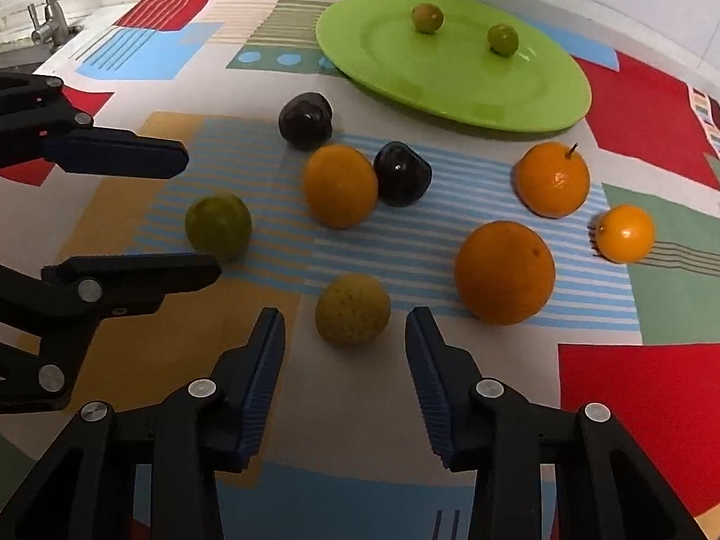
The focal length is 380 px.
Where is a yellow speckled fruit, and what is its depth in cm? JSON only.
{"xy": [352, 308], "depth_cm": 12.2}
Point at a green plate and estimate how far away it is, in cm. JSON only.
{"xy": [541, 97], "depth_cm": 23.1}
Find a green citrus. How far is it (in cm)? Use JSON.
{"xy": [219, 225], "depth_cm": 14.0}
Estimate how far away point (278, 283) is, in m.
0.149
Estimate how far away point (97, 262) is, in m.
0.090
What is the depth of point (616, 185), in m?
0.200
